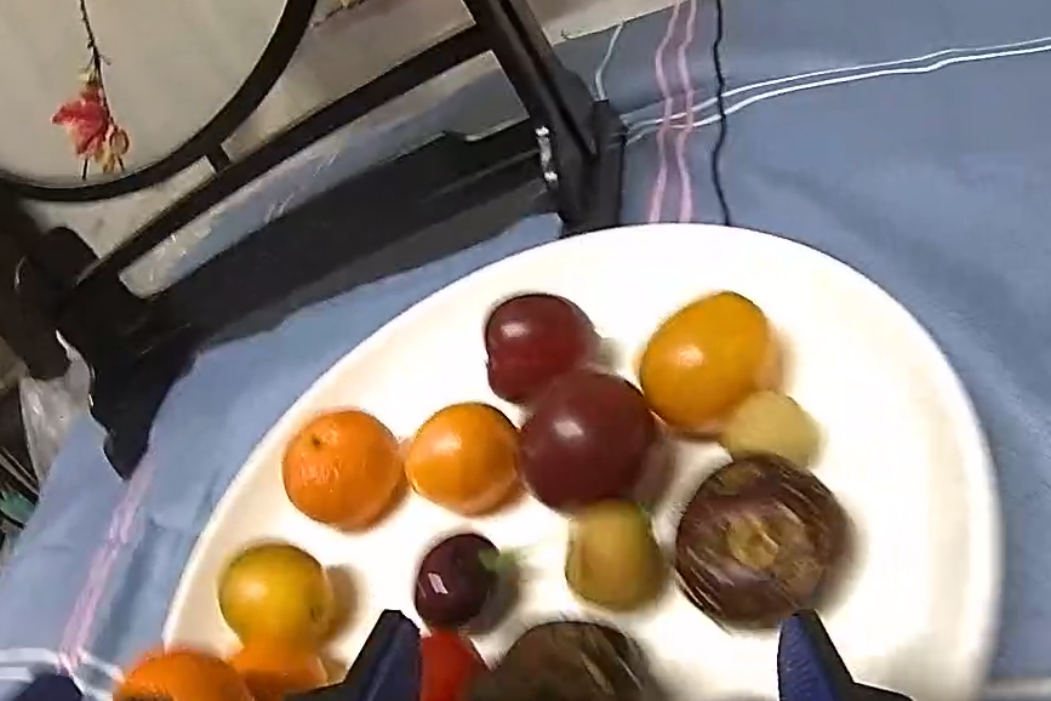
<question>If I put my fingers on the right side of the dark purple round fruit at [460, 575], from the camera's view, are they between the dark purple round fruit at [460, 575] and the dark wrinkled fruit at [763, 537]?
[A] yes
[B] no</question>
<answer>A</answer>
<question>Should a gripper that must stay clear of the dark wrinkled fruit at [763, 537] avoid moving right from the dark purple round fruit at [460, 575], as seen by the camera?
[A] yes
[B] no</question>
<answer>A</answer>
